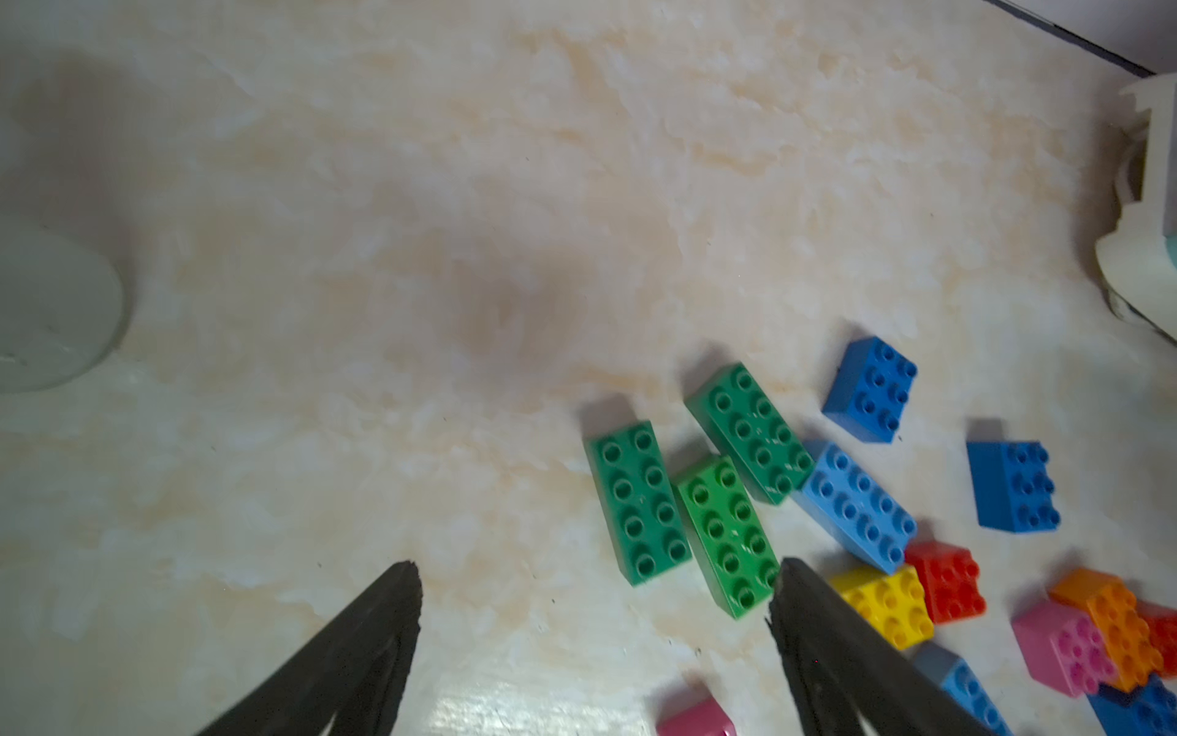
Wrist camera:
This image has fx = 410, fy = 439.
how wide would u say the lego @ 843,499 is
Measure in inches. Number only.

1.3

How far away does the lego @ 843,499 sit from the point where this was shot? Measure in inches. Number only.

8.1

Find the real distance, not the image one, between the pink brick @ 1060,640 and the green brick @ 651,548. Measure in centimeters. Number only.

24.3

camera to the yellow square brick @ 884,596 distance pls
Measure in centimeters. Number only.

20.1

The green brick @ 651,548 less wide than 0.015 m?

nope

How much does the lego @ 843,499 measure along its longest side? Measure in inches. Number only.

2.4

